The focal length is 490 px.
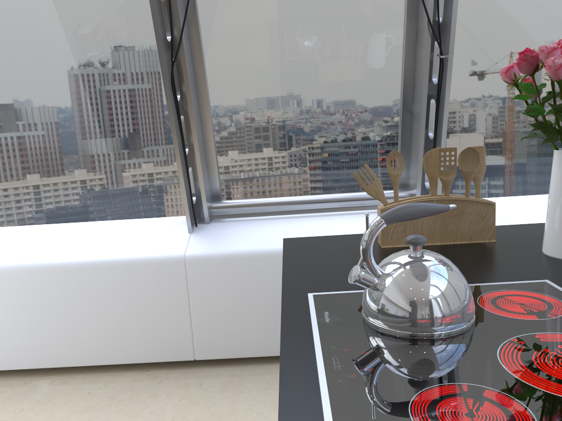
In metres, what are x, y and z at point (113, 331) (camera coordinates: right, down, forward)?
(-0.88, 0.64, 2.57)

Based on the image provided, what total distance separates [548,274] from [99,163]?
2412 millimetres

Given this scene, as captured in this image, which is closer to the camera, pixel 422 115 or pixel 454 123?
pixel 422 115

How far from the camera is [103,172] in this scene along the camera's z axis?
2859 millimetres

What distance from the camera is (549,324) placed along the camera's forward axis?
901 mm

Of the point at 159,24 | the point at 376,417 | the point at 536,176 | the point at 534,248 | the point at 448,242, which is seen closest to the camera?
the point at 376,417

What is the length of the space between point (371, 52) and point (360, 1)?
0.85ft

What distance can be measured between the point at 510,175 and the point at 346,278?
2.05m

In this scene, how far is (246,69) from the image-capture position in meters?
2.60

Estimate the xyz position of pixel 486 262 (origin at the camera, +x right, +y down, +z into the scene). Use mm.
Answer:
(551, 140, 1304)

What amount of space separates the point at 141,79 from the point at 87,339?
1416 millimetres

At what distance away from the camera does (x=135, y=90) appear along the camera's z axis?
2.65 meters

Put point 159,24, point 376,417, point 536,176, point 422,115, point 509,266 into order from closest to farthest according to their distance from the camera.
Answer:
1. point 376,417
2. point 509,266
3. point 159,24
4. point 422,115
5. point 536,176

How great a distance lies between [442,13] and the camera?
8.07ft

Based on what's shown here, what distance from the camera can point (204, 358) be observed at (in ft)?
8.48

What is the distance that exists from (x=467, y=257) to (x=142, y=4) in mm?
2018

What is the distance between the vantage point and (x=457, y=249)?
1455 millimetres

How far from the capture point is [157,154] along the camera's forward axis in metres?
2.81

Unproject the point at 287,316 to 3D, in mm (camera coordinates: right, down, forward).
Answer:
(14, 223, 1023)

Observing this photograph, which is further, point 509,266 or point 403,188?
point 403,188

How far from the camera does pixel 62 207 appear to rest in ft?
9.70

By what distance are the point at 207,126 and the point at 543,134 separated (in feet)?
5.83

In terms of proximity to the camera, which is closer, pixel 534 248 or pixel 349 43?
pixel 534 248
